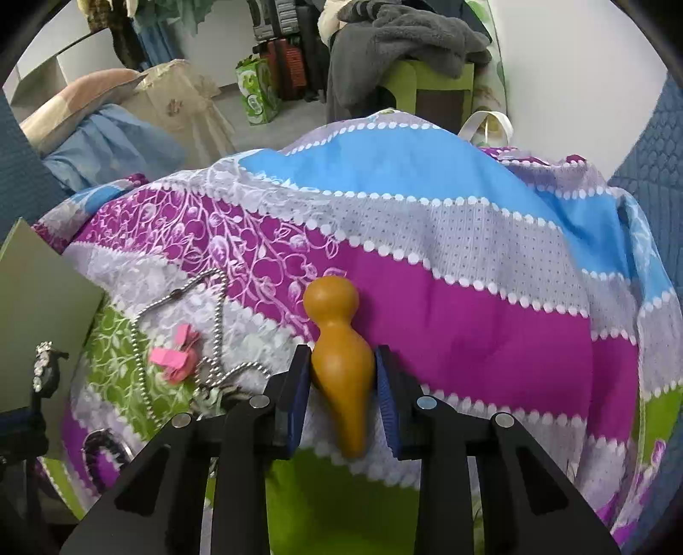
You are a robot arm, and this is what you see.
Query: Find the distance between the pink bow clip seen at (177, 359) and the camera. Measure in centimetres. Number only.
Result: 12.1
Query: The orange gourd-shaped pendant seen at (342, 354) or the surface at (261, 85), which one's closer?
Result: orange gourd-shaped pendant seen at (342, 354)
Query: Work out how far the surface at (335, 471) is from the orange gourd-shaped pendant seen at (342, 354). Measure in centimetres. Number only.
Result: 5.6
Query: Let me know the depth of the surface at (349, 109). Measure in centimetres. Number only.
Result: 50.0
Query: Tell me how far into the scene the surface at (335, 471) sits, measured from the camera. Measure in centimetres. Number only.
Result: 9.7
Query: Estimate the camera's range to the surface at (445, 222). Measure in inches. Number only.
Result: 6.0
